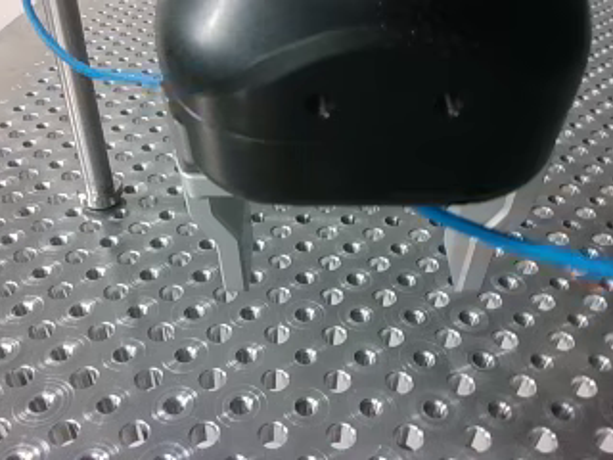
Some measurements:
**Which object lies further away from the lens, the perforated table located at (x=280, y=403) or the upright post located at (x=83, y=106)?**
the upright post

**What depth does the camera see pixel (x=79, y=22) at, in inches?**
~8.6 inches

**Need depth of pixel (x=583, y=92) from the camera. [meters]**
~0.384 meters

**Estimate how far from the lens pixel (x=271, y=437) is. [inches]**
~6.7 inches

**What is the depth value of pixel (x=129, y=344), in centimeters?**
~19.5 centimeters

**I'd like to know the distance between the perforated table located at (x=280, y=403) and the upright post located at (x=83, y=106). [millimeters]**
~140 millimeters

